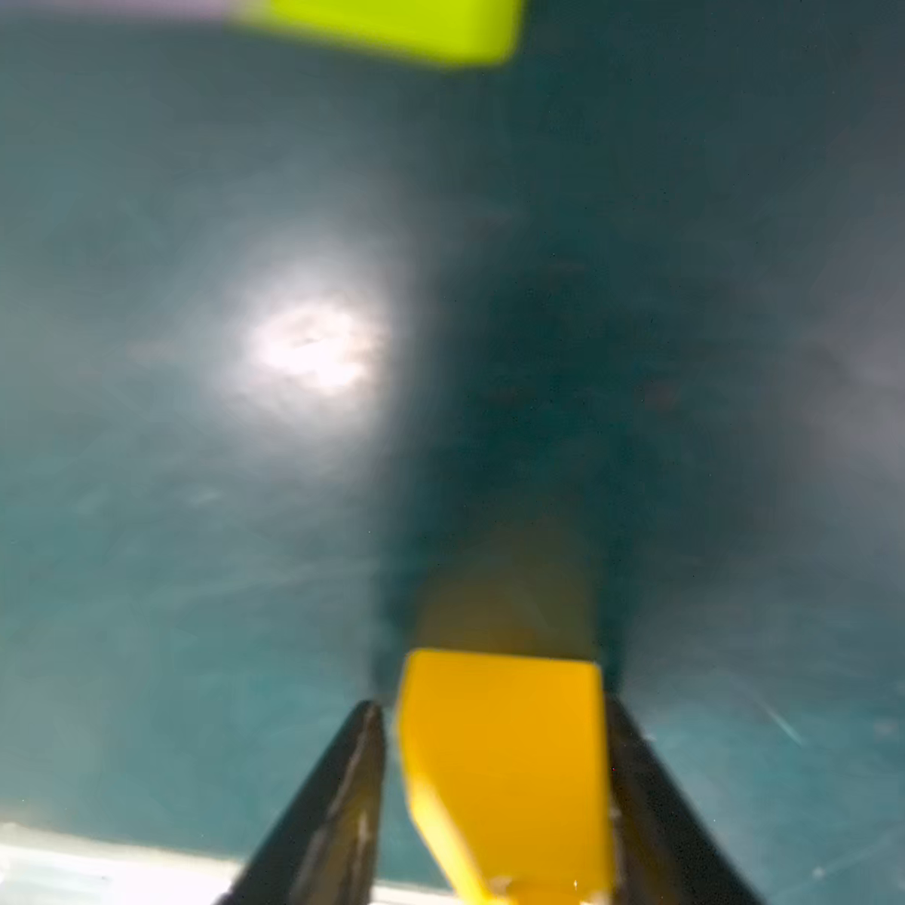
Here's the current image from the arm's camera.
Give the depth of the yellow plastic lego brick located at (x=501, y=721) relative to the camera.
Approx. 79 millimetres.
The yellow plastic lego brick located at (x=501, y=721), left or right of the fingertips, and how much?
4 millimetres to the right.
